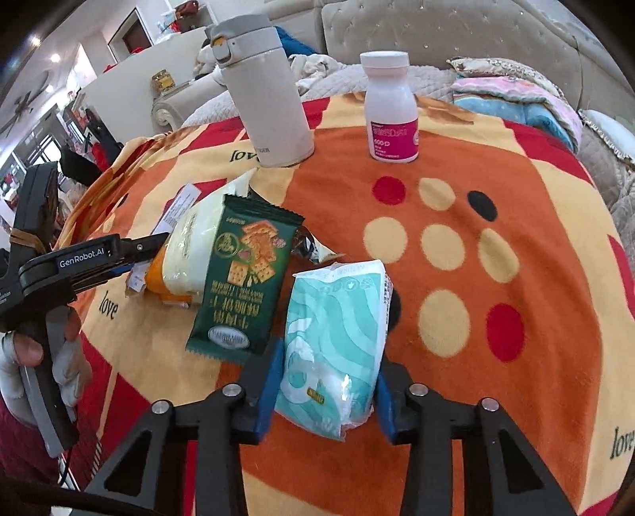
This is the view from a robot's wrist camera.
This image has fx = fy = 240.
### Check the photo: how much farther is point column 118, row 282 than point column 276, row 419?
10.1cm

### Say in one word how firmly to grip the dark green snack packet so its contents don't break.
Gently

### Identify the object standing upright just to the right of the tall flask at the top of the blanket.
It is a white plastic bottle with a pink label.

### What's the z-distance of the green cracker wrapper @ column 248, row 278 from the camera?
13.5cm

### In this image, is the cream thermos @ column 264, row 91 over 10cm away from the camera? True or false?
true

### closer one? point column 426, row 295 / the pink label @ column 394, row 141
point column 426, row 295

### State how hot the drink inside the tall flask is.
Can't tell from the photo

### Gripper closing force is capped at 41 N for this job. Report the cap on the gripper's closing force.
41 N

